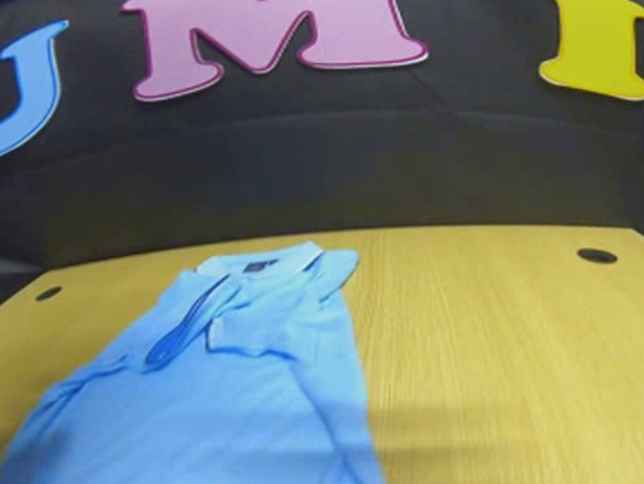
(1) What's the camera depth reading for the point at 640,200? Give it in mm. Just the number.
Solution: 562
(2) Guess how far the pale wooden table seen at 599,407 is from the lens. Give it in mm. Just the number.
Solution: 225
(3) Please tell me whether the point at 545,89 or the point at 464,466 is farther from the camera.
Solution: point at 545,89
